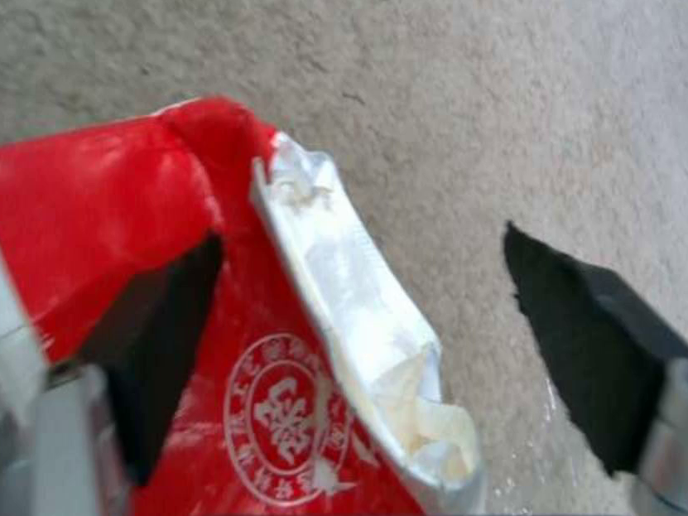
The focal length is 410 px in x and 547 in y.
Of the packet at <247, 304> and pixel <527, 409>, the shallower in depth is the packet at <247, 304>.
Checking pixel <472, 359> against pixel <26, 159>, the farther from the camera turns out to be pixel <472, 359>.
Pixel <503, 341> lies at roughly 19.9 cm from the camera.
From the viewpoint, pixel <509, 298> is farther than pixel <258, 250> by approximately 8.8 cm.
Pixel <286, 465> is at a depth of 11.9 cm.
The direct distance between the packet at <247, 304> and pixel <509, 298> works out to 14.5 cm.
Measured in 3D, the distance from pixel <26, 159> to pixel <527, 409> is 21.1 cm.
